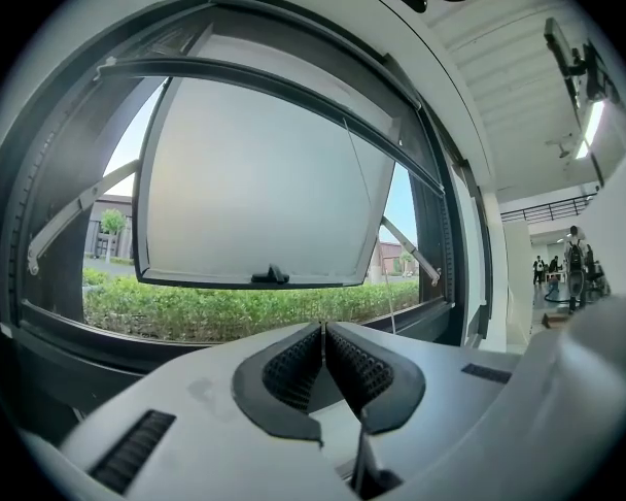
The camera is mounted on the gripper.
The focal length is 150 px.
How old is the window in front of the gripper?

I can't tell the window's age from the photo.

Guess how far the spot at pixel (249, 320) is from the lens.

Roughly 1.001 meters.

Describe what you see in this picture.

A gripper with black ribbed fingers faces a dark-framed window tilted open onto green bushes, with an indoor space and some people in the background on the right.

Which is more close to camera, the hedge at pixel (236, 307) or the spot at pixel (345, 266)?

The spot at pixel (345, 266).

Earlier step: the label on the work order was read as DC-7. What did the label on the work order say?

The label on the work order said DC-7.

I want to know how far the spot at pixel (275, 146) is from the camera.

Roughly 0.389 meters.

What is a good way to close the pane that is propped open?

Grip the handle at its lower edge and pull it in slowly, keeping clear of the side arms.

